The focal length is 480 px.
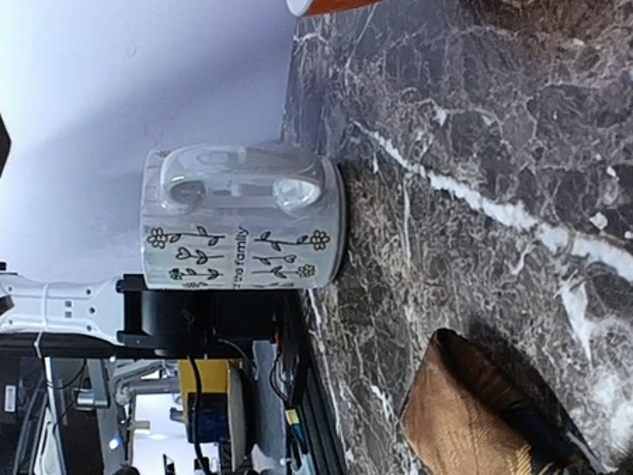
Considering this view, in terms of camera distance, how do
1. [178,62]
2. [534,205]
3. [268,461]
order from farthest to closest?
1. [268,461]
2. [178,62]
3. [534,205]

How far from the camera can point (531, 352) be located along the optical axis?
4.69 inches

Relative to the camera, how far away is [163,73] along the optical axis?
533 mm

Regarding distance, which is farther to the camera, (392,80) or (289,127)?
(289,127)

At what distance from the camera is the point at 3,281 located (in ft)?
1.423

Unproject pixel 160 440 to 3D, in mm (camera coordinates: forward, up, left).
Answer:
(3534, -1627, 1287)

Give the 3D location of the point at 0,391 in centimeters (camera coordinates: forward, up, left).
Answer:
(77.0, -29.0, 62.3)

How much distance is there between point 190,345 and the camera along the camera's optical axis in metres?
0.413

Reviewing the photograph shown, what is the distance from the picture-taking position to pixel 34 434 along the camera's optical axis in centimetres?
437.4

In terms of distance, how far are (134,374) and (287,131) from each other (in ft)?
3.033

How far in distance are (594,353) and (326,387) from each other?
253 millimetres

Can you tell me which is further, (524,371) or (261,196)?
(261,196)

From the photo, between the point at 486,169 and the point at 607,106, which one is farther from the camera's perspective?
the point at 486,169

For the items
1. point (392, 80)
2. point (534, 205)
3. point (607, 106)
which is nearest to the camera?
point (607, 106)

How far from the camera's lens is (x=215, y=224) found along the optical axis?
0.260 m

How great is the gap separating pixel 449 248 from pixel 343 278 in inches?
5.16

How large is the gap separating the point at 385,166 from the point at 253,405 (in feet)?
1.963

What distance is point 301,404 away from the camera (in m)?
0.407

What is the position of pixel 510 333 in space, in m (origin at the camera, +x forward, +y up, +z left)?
(0.129, -0.028, -0.056)

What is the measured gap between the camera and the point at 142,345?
1.320 feet

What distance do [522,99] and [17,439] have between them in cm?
579.3

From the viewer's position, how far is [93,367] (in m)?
0.830

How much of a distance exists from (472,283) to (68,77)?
0.547m
